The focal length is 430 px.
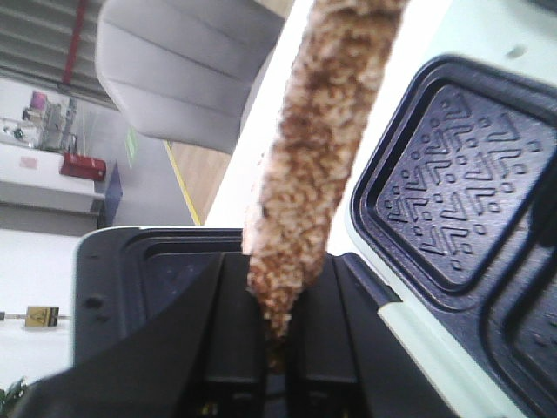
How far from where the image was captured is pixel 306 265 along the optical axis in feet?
0.305

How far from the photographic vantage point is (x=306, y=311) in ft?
0.291

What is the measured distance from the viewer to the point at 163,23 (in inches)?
47.73

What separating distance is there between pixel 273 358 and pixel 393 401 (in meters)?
0.040

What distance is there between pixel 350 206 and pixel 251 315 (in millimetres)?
248

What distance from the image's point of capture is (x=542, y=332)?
0.661 feet

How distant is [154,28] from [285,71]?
79.2 centimetres

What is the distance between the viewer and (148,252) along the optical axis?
27.8 centimetres

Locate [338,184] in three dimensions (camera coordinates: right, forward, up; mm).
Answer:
(12, 87, 1)

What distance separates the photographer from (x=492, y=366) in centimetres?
21.4

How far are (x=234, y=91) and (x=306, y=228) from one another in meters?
1.331

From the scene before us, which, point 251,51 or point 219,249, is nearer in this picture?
point 219,249

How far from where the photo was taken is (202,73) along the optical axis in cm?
131.8

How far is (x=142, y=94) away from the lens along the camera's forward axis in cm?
125.2

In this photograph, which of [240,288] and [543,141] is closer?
[240,288]

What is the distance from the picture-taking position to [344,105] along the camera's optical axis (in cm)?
7.9

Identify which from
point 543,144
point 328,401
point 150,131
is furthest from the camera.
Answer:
point 150,131

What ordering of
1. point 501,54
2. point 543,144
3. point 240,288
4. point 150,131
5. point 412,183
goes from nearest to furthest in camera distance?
point 240,288
point 543,144
point 501,54
point 412,183
point 150,131

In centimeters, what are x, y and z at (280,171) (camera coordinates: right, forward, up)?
(0.0, 8.5, 0.4)

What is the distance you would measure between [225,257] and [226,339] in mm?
31

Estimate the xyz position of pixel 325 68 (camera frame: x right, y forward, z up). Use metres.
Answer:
(0.008, 0.077, 0.022)

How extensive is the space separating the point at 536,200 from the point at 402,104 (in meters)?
0.121
